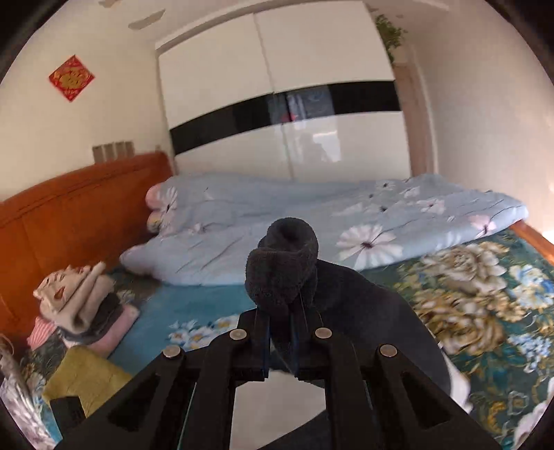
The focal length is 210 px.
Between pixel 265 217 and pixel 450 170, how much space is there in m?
2.766

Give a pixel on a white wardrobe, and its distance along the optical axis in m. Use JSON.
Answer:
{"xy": [294, 104], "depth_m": 1.460}

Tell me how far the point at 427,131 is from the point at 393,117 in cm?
178.6

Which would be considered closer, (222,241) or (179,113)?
(222,241)

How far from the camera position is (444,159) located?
2.136m

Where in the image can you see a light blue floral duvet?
(315, 223)

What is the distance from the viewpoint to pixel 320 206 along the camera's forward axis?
0.992 m

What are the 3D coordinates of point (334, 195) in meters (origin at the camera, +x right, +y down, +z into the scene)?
(0.325, -0.240, 1.139)

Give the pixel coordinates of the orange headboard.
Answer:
[69,215]

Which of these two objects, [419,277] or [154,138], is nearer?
[419,277]

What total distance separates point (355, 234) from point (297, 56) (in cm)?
160.3

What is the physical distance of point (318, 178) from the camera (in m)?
1.676

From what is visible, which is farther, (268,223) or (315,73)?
(315,73)

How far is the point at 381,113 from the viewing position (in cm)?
135.2

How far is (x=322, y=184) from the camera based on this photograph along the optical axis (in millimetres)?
1158

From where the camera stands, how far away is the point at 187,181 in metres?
1.104

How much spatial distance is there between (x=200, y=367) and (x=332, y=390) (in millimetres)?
46

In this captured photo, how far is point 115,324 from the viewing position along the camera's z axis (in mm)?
443

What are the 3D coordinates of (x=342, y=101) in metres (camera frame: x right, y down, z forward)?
(0.526, -1.093, 1.383)

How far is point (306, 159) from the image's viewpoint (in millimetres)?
1633
